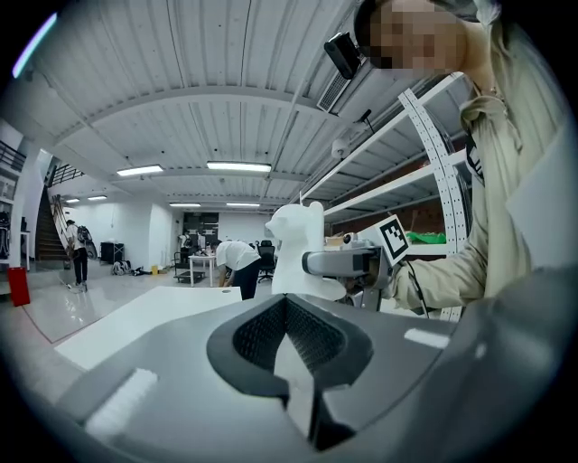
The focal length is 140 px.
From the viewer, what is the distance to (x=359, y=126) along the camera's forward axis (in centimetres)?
109.4

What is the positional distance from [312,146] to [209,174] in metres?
2.377

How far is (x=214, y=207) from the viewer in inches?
184.65

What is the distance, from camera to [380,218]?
1531 millimetres

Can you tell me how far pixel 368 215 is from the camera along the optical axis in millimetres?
1707

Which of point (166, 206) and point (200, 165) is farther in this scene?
point (166, 206)

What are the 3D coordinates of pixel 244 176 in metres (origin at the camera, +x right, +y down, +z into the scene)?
(-1.060, -1.268, 3.064)

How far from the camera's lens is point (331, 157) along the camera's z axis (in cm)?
238.0

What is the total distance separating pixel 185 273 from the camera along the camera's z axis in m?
3.354

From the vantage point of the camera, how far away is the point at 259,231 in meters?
5.035

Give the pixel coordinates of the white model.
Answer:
[297,249]

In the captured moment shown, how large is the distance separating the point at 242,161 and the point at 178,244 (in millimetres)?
4500

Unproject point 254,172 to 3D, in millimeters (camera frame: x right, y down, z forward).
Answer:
(-823, -1377, 3078)

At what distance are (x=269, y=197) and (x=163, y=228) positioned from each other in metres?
4.143

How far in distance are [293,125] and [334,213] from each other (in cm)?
157.3

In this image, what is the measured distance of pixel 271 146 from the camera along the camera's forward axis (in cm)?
237.7

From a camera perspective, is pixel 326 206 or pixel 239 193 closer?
pixel 326 206

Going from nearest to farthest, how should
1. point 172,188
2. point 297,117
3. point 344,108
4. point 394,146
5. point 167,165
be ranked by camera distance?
point 394,146 < point 344,108 < point 297,117 < point 167,165 < point 172,188
